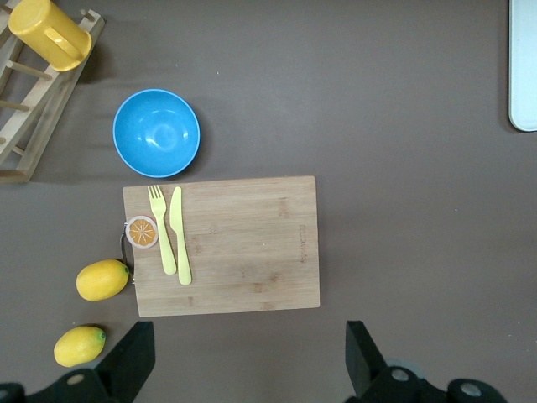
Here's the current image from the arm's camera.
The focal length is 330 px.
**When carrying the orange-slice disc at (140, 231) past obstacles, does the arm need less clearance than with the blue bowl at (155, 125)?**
yes

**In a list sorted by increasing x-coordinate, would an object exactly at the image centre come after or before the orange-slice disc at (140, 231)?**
after

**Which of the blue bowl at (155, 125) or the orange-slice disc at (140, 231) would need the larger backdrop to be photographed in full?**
the blue bowl

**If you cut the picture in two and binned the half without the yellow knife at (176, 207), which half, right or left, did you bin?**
right

